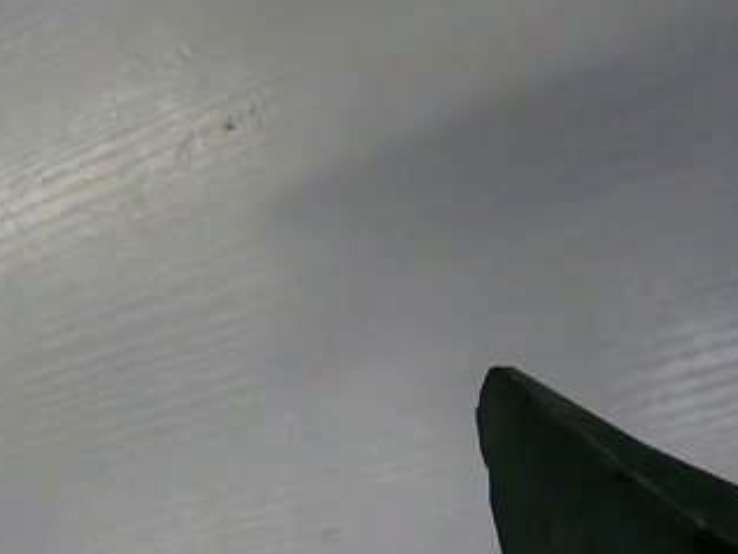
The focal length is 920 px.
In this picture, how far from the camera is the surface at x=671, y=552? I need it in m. Somewhere near 0.086 meters.
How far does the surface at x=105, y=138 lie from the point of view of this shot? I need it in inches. That's 10.2 inches.
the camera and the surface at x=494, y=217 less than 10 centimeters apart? No.
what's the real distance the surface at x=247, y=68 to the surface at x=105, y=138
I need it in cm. Roughly 4.7 centimeters in a straight line.
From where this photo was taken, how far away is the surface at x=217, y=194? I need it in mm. I'd estimate 262 millimeters.
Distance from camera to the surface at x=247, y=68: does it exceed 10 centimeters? Yes.
